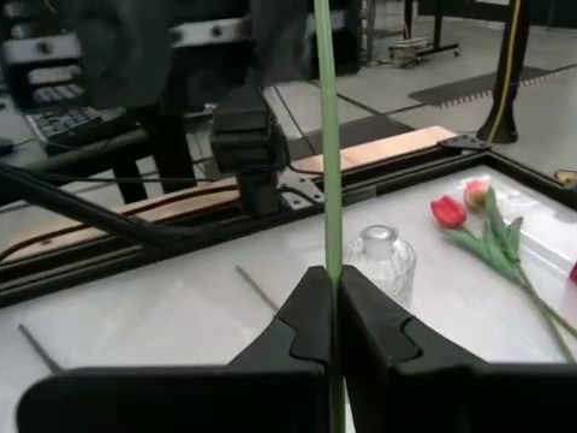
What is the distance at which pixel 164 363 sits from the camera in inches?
14.22

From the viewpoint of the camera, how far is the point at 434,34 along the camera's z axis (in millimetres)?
4430

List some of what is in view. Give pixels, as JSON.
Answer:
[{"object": "green flower stem", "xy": [326, 144]}]

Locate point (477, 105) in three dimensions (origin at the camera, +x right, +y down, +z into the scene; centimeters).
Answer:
(153.7, -90.2, 312.1)

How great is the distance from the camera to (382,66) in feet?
14.573

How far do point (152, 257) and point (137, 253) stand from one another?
0.061 feet

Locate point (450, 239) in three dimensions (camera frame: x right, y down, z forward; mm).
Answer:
(195, 28, 466)

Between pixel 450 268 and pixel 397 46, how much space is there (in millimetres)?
4741

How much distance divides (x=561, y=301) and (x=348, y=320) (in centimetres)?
38.7

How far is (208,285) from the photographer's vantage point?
0.446 m

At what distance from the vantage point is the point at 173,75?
0.209m

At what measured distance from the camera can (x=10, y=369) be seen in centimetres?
37.4

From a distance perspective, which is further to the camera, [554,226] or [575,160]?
[575,160]

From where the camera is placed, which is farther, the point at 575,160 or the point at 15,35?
the point at 575,160

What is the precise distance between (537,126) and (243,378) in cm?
326.2

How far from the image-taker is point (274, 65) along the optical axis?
19.4cm

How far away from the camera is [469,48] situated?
15.414 ft

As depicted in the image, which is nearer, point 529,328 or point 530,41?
point 529,328
